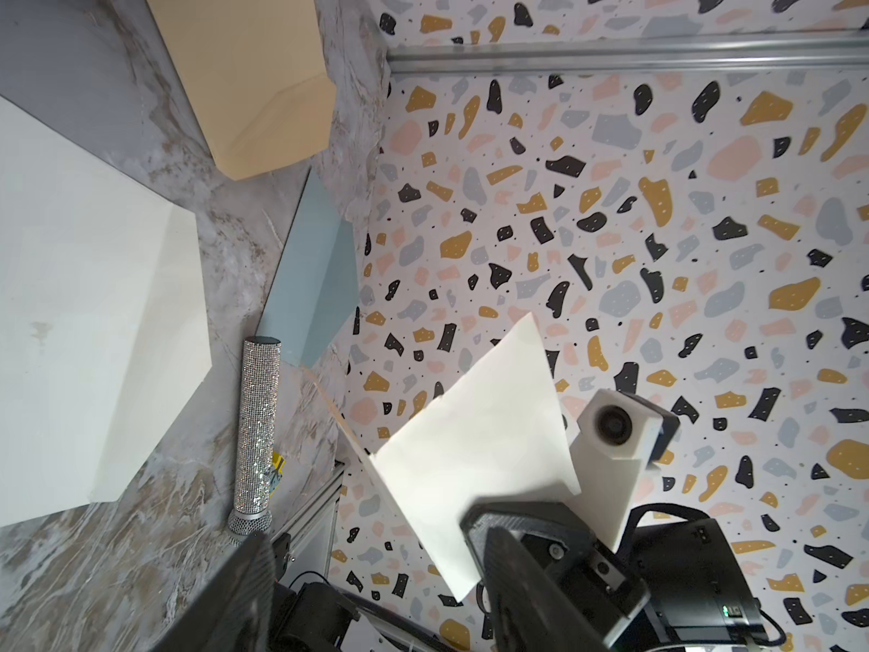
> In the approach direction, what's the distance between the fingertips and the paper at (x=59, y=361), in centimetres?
13.9
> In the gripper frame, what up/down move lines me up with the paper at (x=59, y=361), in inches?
down 1.1
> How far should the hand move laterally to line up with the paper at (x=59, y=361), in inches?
left 8.0
